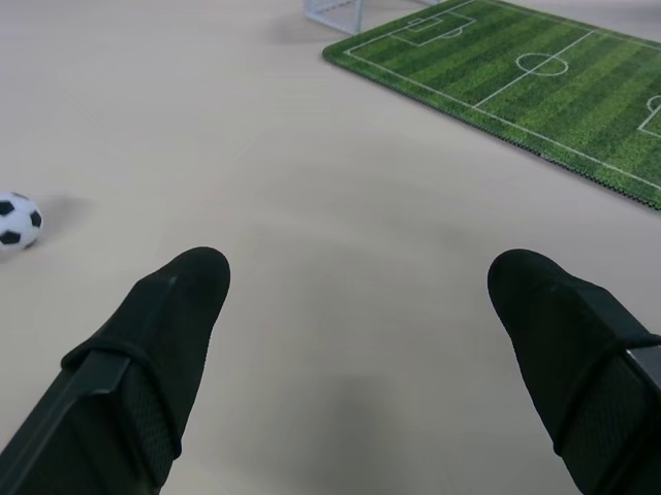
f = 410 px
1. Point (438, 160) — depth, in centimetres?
18.7
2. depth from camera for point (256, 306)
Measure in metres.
0.131
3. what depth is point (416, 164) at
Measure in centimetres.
18.6
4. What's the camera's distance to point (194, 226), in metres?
0.158
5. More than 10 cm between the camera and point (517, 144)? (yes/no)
Yes.
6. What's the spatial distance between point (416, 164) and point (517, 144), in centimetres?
5.4
